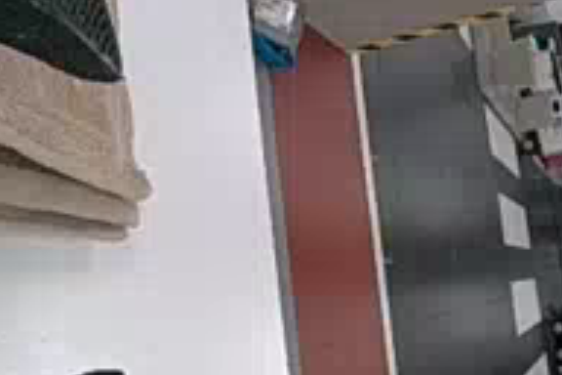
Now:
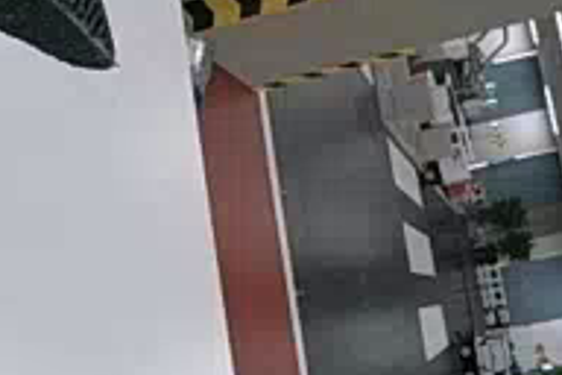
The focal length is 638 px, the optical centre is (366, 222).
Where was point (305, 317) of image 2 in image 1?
[392, 289]
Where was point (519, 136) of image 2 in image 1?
out of view
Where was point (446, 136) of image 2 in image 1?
[547, 104]
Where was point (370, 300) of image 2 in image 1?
[460, 271]
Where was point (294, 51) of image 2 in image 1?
[387, 11]
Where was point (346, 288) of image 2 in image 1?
[436, 258]
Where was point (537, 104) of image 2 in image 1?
out of view
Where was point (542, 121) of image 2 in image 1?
out of view
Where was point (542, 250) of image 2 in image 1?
out of view
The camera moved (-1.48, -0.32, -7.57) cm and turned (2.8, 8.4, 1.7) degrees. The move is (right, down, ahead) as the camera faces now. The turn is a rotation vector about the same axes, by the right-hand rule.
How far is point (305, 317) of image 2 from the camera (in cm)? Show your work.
Match in image 1: (392, 289)
Lens distortion: small
Without the rotation = (392, 289) rotated by (-2.8, -8.4, -1.7) degrees = (301, 322)
Parallax in y = 322 - 317 = 5 px, too small to triangulate
Depth by eye ≈ 330.1 cm
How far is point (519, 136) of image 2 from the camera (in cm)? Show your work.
Match in image 1: out of view, so can't triangulate
Depth by eye ≈ 1091.3 cm
